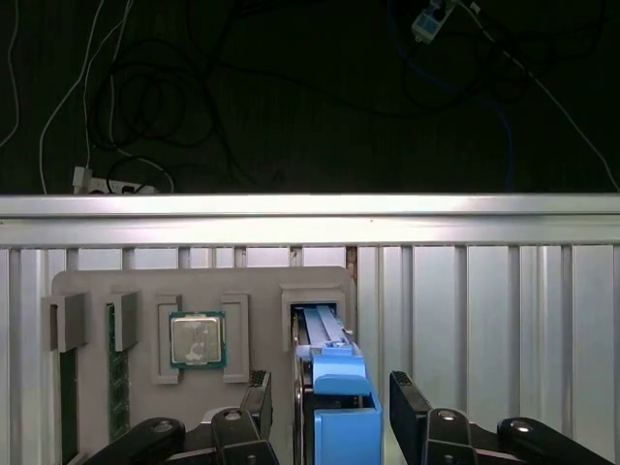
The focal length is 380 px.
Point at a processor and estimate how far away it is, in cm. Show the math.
Pixel: (196, 339)
Opposite edges: (197, 313), (198, 367)
Apparent span = √((198 - 197)² + (367 - 313)²) = 54 px
Real span ≈ 3.6 cm
Depth = focal length · real span / apparent span = 380 · 3.6 / 54 = 25.3 cm
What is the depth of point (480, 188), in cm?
113.1
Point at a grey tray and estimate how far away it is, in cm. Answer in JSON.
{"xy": [146, 285], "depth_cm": 26.3}
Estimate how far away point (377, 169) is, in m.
1.117
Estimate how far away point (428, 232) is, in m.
0.278
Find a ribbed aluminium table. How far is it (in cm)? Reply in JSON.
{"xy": [484, 310], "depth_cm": 27.9}
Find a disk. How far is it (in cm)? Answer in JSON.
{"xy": [344, 408], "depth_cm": 12.4}
